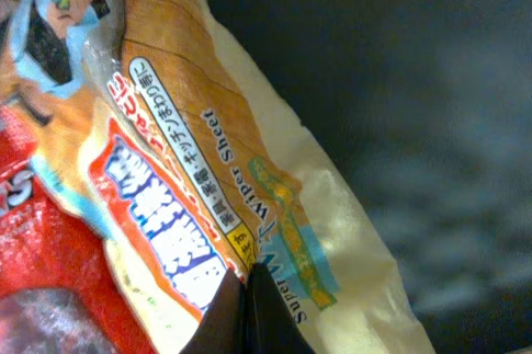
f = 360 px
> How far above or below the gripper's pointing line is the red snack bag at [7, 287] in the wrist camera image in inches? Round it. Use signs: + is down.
2
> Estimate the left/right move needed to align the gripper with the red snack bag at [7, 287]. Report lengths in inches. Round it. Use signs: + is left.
4
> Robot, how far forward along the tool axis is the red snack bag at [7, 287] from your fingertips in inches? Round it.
2
